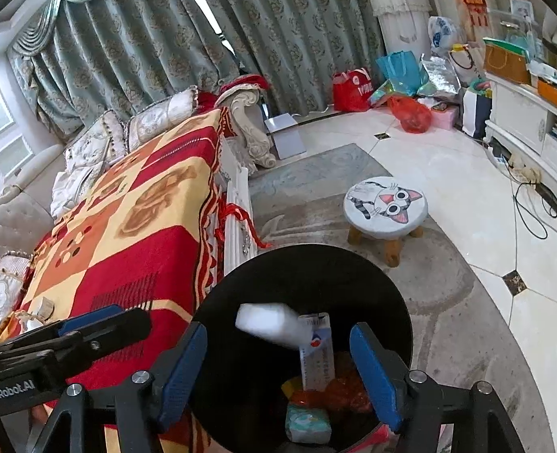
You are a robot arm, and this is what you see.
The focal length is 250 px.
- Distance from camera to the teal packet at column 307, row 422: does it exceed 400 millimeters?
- no
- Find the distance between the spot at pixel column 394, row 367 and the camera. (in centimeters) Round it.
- 7 centimeters
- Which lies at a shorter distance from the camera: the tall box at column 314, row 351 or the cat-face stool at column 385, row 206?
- the tall box
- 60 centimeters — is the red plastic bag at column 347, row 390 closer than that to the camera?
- yes
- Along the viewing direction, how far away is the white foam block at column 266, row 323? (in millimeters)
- 246 millimeters
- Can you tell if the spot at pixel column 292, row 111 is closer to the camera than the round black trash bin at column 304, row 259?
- no
